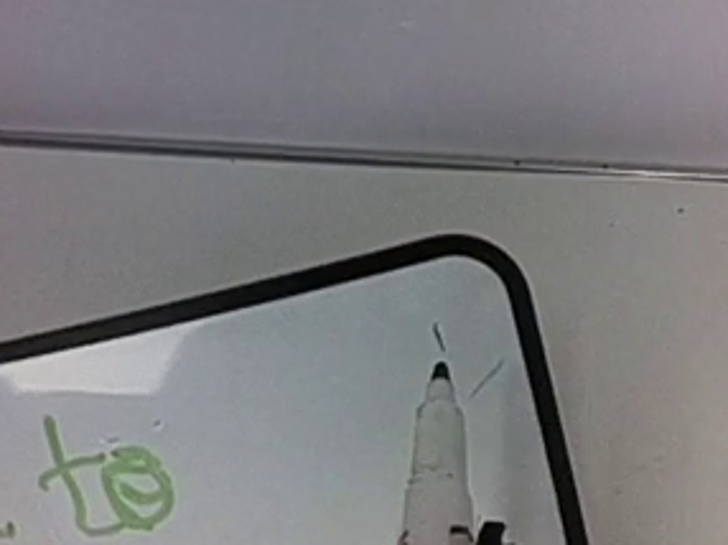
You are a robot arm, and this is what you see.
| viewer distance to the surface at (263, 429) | 22.9 cm. |
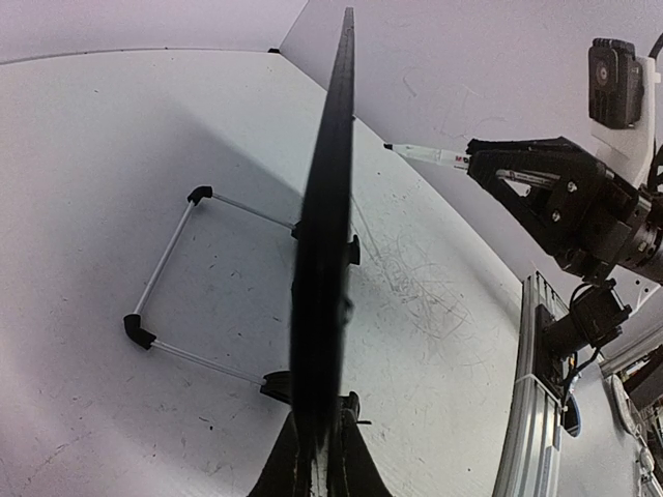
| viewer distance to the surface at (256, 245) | 31.2 cm. |
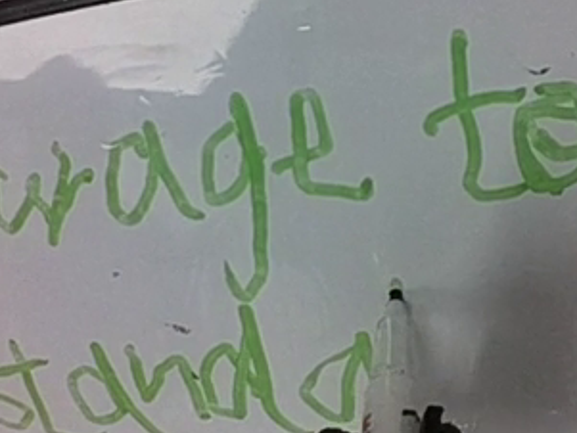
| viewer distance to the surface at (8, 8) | 13.3 cm. |
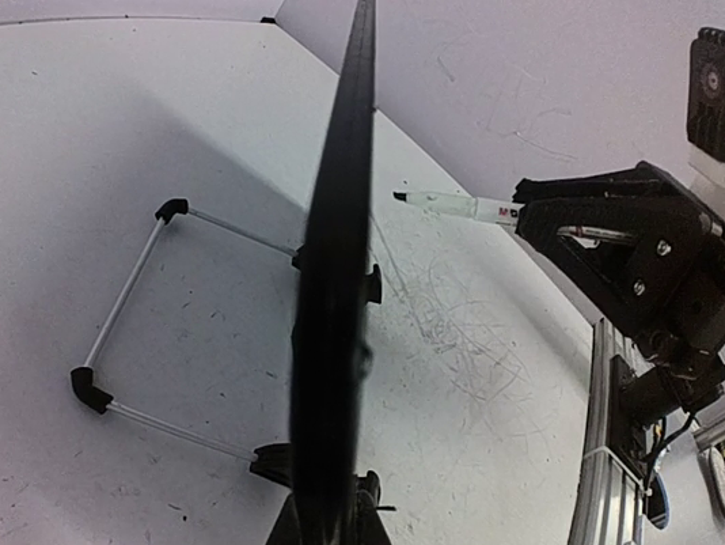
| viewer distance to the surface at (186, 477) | 19.9 cm. |
